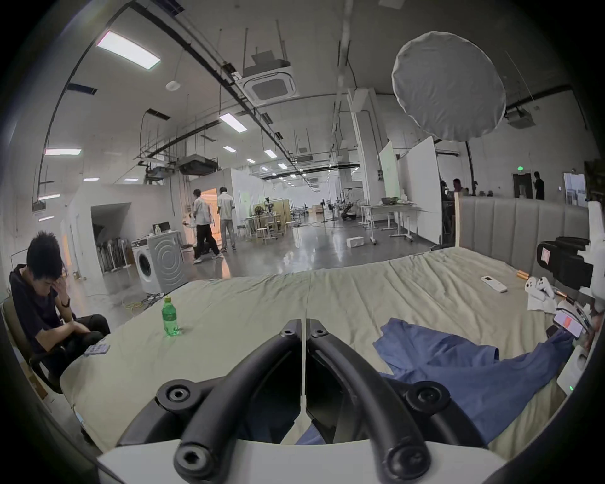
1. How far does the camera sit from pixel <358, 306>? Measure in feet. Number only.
2.0
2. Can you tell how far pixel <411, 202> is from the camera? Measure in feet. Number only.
10.4
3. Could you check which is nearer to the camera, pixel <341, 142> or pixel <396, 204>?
pixel <396, 204>
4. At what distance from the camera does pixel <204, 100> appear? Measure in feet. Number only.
12.0
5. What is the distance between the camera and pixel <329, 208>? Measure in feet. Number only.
23.9
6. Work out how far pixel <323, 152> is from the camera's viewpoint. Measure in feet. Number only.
24.8
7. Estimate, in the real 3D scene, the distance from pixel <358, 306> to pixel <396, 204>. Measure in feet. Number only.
10.4
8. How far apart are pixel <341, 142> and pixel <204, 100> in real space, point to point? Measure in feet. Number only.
18.1
